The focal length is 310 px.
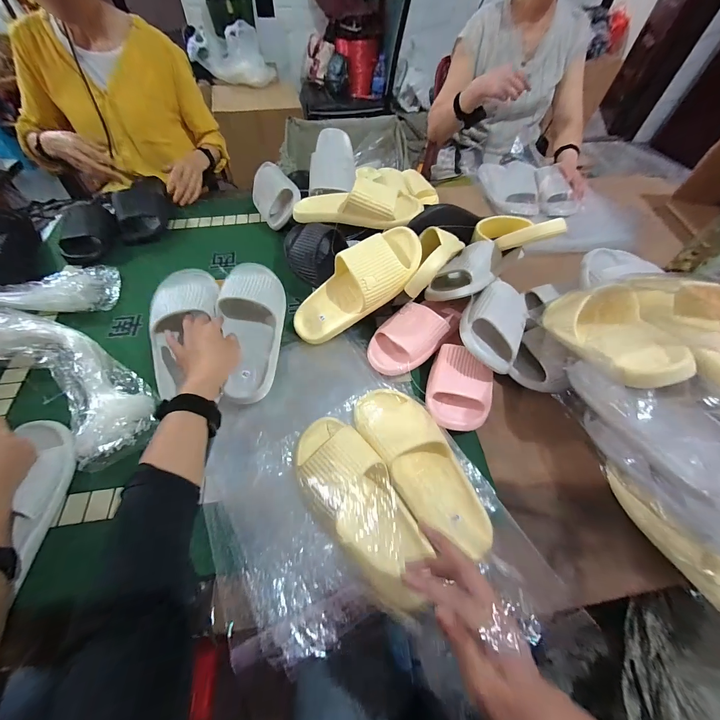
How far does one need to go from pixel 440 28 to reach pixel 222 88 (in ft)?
3.768

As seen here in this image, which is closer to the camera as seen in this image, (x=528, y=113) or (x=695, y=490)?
(x=695, y=490)

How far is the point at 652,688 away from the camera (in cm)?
39.1

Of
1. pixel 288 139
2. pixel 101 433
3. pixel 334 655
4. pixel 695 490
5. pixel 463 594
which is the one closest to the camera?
pixel 463 594

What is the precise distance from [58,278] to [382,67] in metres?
1.863

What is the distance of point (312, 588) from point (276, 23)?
2389 millimetres

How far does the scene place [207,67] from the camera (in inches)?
59.93

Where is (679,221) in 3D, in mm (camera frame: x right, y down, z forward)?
(822, -355, 801)

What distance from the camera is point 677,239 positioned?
2.636 ft

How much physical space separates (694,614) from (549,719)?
36.1 centimetres

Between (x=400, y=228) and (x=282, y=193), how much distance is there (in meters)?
0.339

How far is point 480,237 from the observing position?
60.5 cm

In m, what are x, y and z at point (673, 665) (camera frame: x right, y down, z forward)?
(0.395, 0.386, 0.393)

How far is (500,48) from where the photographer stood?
0.886m

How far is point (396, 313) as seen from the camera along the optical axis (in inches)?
22.08

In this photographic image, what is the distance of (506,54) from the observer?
34.85 inches

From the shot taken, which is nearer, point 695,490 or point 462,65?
point 695,490

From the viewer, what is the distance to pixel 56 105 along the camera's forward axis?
2.543 ft

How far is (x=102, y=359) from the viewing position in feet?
1.732

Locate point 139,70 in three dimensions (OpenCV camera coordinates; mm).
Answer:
(-543, -714, 769)

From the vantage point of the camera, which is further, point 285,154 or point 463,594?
point 285,154

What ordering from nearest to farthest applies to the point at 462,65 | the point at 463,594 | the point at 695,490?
1. the point at 463,594
2. the point at 695,490
3. the point at 462,65

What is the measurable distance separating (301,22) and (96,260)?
5.957 feet
